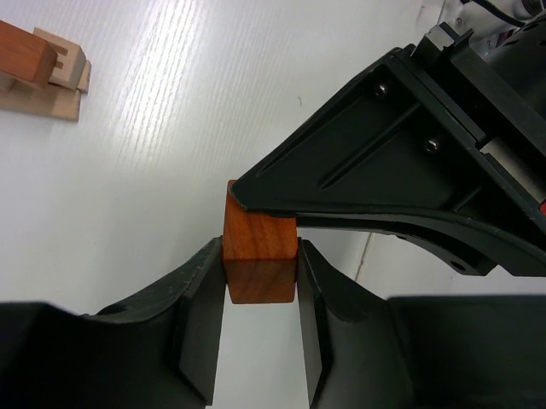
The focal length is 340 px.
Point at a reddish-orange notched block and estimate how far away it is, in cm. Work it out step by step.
Location: (260, 242)
Endpoints: (223, 241), (297, 241)
Apparent size = 297 - 223 = 74 px
Actual size ≈ 3.0 cm
Depth = focal length × actual size / apparent size = 340 × 3.0 / 74 = 13.8 cm
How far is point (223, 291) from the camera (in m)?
0.133
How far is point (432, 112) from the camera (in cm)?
12.3
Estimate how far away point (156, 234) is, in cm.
32.3
